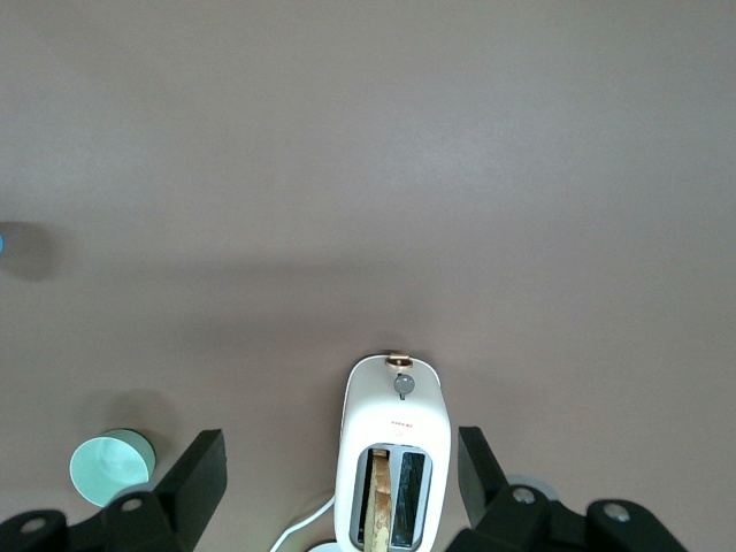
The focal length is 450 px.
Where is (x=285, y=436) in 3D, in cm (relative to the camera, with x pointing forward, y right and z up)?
(69.6, -13.3, -24.9)

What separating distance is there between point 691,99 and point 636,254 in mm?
213

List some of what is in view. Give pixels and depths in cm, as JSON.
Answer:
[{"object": "toaster", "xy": [392, 444], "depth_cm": 52.0}]

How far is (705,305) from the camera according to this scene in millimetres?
634

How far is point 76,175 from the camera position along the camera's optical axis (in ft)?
2.067

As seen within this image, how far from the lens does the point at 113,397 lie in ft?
2.277

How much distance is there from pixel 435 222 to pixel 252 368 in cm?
35.0

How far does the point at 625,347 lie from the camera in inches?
25.60

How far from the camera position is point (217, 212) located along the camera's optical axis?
0.633 m

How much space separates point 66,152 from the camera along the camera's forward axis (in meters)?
0.625

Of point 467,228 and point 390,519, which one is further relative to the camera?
point 467,228

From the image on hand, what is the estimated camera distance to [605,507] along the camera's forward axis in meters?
0.101

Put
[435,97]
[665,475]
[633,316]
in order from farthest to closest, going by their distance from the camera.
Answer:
[665,475], [633,316], [435,97]

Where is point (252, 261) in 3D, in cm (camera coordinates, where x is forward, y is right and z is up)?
(64.5, -17.2, 2.3)

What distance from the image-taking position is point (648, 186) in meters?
0.607

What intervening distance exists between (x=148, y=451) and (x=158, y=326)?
0.669ft

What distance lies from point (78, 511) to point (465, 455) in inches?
33.68

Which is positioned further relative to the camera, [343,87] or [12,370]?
[12,370]
